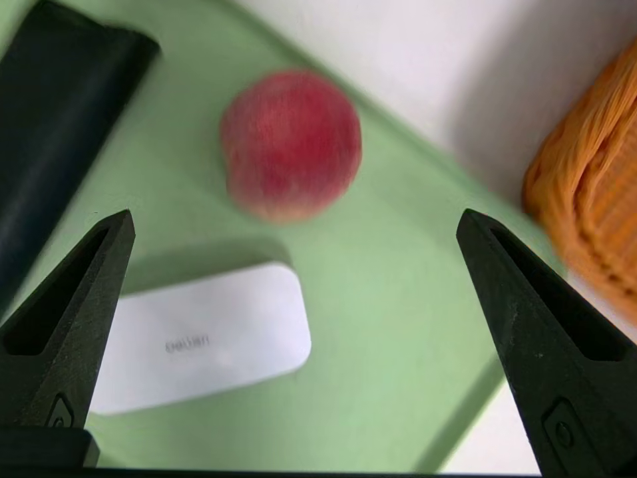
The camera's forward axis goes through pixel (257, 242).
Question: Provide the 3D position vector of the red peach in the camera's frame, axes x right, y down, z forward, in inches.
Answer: (0.5, -1.9, 7.1)

